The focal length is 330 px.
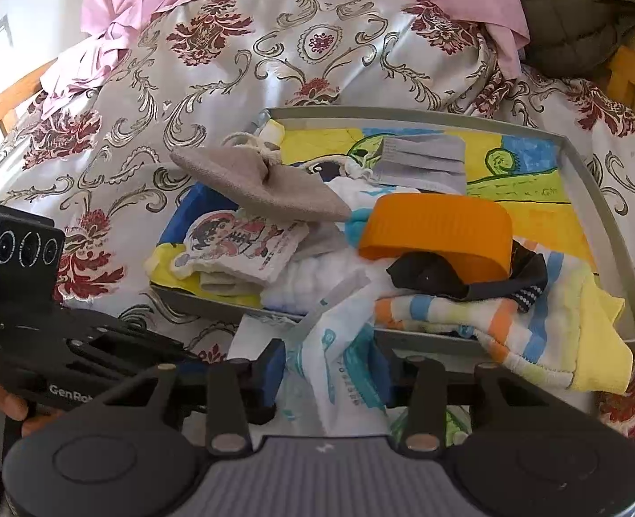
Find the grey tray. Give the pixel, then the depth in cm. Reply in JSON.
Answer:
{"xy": [594, 190], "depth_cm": 22.5}

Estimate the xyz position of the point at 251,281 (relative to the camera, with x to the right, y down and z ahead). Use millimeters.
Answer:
(-41, 14, 204)

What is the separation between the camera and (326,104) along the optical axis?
0.364 meters

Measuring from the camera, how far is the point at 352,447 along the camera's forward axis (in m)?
0.053

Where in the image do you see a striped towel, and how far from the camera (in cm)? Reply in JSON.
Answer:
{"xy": [522, 326], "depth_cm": 14.1}

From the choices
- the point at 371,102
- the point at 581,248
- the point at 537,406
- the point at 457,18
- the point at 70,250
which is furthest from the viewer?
the point at 457,18

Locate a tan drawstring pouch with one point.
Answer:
(255, 180)

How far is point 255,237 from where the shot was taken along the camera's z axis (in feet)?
0.725

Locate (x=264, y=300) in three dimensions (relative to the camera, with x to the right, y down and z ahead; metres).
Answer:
(-0.033, 0.026, 0.203)

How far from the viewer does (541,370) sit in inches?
4.84

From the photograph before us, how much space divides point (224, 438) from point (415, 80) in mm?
429

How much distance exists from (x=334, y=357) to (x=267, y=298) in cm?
8.6

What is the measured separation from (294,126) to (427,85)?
178 millimetres

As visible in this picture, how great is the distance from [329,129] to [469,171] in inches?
6.30

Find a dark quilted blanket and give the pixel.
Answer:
(588, 10)

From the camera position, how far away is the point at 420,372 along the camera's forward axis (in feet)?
0.276

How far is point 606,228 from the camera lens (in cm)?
19.9

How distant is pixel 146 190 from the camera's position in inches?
13.17

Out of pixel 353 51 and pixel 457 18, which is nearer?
pixel 353 51

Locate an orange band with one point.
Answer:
(438,229)

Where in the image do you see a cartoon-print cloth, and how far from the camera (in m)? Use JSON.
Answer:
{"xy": [242, 242], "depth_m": 0.220}

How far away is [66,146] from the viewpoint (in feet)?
1.212
